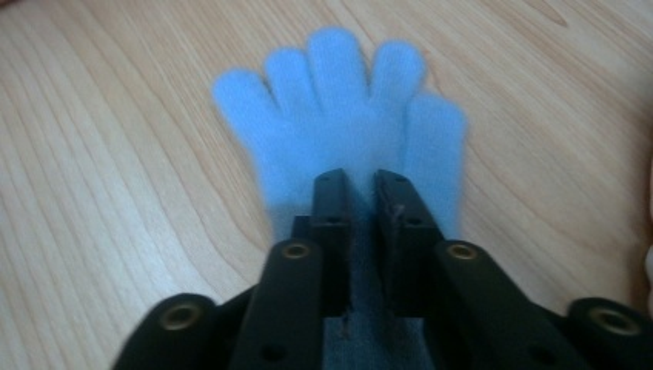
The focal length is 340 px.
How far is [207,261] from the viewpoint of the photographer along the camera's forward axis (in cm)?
11.0

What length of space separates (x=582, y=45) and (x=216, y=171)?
0.508 feet

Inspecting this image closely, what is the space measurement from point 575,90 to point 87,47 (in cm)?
20.0

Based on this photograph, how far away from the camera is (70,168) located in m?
0.123

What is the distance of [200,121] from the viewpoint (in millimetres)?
128

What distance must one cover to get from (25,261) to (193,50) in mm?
98

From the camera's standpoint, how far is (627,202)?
0.373 ft

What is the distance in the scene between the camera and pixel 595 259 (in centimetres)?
10.8

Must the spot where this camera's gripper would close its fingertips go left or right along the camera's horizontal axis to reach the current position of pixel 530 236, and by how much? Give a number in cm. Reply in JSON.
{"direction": "right", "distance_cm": 5.9}

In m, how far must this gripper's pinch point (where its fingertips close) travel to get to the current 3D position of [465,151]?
0.044

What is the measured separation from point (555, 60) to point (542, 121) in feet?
0.097

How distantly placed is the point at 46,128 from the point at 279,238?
0.104m

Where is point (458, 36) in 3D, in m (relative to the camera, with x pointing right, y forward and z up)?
(0.055, 0.139, 0.062)

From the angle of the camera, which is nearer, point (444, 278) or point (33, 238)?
point (444, 278)

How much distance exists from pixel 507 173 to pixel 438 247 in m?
0.065

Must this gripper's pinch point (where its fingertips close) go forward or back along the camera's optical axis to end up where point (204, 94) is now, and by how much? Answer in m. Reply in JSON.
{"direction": "forward", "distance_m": 0.020}

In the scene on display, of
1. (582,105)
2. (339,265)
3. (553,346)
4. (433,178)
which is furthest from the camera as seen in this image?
(582,105)

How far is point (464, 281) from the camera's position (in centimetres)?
6.0

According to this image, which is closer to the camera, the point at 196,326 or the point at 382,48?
the point at 196,326

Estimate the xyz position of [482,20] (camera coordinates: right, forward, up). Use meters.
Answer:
(0.067, 0.142, 0.070)

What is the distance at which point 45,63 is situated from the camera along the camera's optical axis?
0.456ft

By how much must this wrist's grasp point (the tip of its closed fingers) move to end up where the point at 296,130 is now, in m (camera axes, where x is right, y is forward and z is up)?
(-0.018, -0.006, 0.024)

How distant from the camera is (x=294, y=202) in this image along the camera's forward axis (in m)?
0.099

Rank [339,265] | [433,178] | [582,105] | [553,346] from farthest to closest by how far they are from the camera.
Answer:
[582,105], [433,178], [339,265], [553,346]

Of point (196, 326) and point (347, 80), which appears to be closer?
point (196, 326)

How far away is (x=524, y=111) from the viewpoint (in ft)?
0.415

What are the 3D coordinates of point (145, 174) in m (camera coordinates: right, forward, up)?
(-0.066, 0.121, 0.003)
